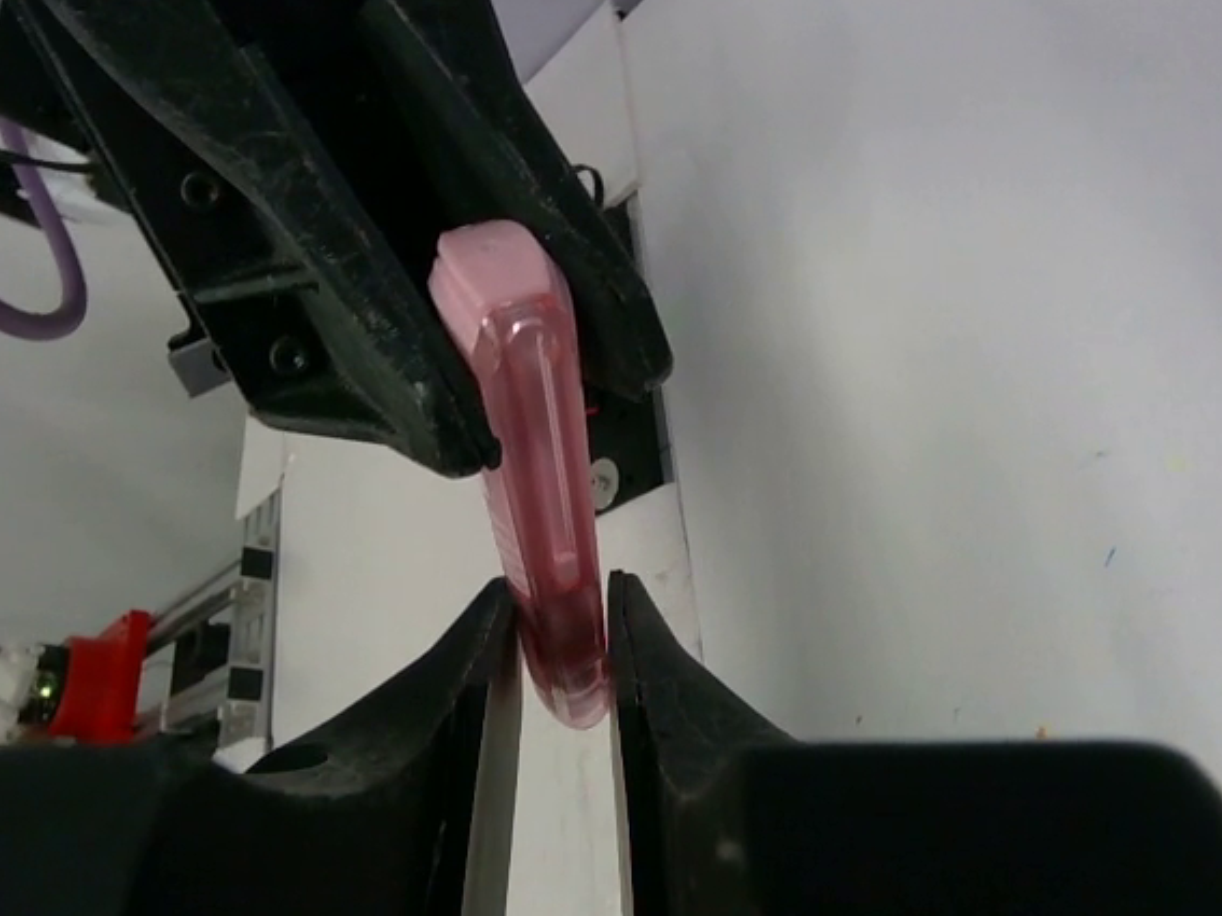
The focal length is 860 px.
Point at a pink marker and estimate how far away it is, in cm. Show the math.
Pixel: (501, 298)
Endpoints: (486, 488), (588, 461)
Apparent span = sqrt((588 - 486)^2 + (488 - 461)^2) = 106 px
True span: about 1.3 cm
Depth = focal length * true span / apparent span = 860 * 1.3 / 106 = 10.5 cm
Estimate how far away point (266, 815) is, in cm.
4.0
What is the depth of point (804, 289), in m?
0.410
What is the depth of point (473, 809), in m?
0.078
